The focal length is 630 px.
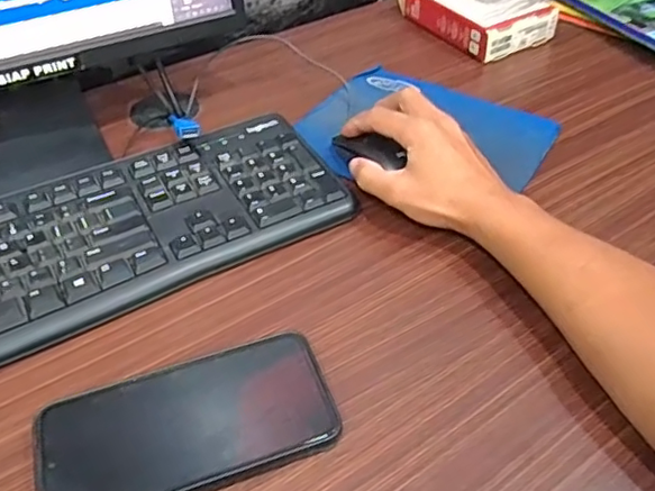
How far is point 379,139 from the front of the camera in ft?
1.667

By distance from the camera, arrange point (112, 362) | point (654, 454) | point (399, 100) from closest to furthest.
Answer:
1. point (654, 454)
2. point (112, 362)
3. point (399, 100)

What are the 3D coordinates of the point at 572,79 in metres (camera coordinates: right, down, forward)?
(0.274, -0.186, 0.700)

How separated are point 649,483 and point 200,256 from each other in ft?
1.020

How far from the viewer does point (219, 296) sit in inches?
17.20

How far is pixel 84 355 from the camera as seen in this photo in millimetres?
411

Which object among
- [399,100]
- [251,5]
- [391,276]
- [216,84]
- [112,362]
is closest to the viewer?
[112,362]

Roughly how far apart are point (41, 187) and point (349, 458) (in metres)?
0.327

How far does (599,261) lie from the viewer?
38.0 centimetres

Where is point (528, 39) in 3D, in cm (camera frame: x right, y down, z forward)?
(22.1, -22.7, 68.8)

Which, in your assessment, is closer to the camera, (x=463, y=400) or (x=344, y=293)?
(x=463, y=400)

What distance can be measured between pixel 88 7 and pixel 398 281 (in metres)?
0.334

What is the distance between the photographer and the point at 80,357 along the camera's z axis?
1.343 feet

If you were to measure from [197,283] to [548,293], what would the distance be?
23.5 centimetres

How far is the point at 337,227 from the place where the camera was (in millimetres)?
488

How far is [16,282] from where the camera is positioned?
431 millimetres

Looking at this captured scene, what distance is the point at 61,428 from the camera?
35.6 centimetres

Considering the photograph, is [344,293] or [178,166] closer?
[344,293]

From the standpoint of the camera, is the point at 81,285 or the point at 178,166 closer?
the point at 81,285

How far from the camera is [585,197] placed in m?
0.520

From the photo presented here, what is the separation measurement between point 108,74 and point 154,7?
18.0 centimetres

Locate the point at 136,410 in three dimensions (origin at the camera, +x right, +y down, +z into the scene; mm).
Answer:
(-109, 94, 367)

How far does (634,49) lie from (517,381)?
1.527ft
